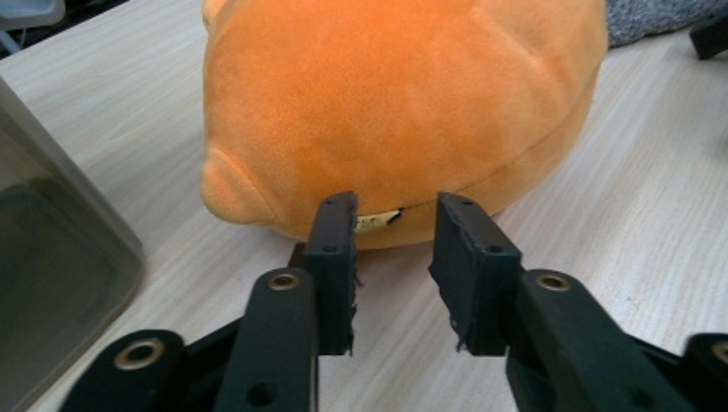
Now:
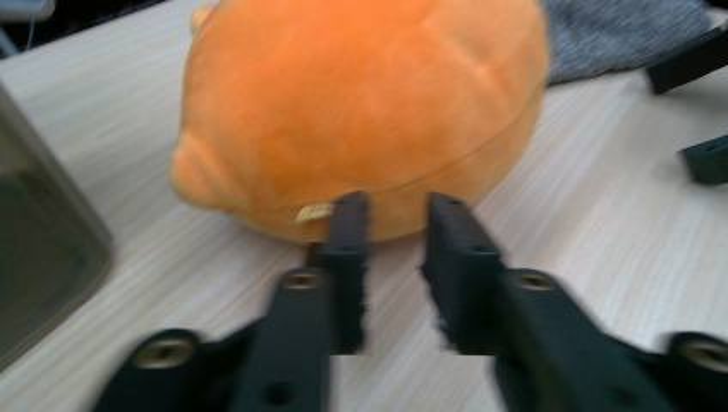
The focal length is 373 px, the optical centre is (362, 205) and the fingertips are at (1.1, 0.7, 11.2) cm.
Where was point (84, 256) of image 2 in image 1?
[116, 266]
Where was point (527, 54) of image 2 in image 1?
[586, 37]
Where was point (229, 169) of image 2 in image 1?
[264, 183]
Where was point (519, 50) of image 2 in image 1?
[577, 33]
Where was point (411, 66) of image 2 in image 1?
[460, 61]
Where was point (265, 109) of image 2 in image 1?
[300, 117]
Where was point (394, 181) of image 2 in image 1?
[444, 188]
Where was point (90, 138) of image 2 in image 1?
[104, 138]
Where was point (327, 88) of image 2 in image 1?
[369, 92]
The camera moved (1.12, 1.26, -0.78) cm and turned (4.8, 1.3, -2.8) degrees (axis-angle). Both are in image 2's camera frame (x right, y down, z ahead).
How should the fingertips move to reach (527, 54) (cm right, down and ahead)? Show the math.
Match in image 1: (586, 37)
Lens distortion: small
Corrected for the turn = (586, 37) rotated by (-4.8, -1.3, 2.8) degrees = (575, 85)
Disparity in x = 575 - 527 = 48 px
Pixels from centre = 575 - 362 = 213 px
Depth = (focal length * move right - pixels from centre * move ahead) / disparity = (373 * 1.12 - 213 * (-0.78)) / 48 = (417.76 - (-166.14)) / 48 = 583.9 / 48 = 12.2 cm
Right of the camera = (x - centre x) * depth / focal length = (527 - 362) * 12.2 / 373 = 5.4 cm
Down from the camera = (y - centre y) * depth / focal length = (54 - 205) * 12.2 / 373 = -4.9 cm
Offset = (right, down, depth) - fingertips = (5.4, -4.9, 12.2) - (1.1, 0.7, 11.2) = (4.3, -5.6, 1.0) cm
Between the fingers? no
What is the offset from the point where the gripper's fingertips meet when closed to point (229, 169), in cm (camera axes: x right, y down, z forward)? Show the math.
Match in image 1: (264, 183)
Lens distortion: small
Corrected for the turn = (264, 183) rotated by (-4.8, -1.3, 2.8) degrees = (256, 209)
Disparity in y = 209 - 169 = 40 px
Pixels from centre = 209 - 205 = 4 px
Depth = (focal length * move down - pixels from centre * move ahead) / disparity = (373 * 1.26 - 4 * (-0.78)) / 40 = (469.98 - (-3.12)) / 40 = 473.1 / 40 = 11.8 cm
Right of the camera = (x - centre x) * depth / focal length = (229 - 362) * 11.8 / 373 = -4.2 cm
Down from the camera = (y - centre y) * depth / focal length = (169 - 205) * 11.8 / 373 = -1.1 cm
Offset = (right, down, depth) - fingertips = (-4.2, -1.1, 11.8) - (1.1, 0.7, 11.2) = (-5.3, -1.8, 0.6) cm
Between the fingers? no
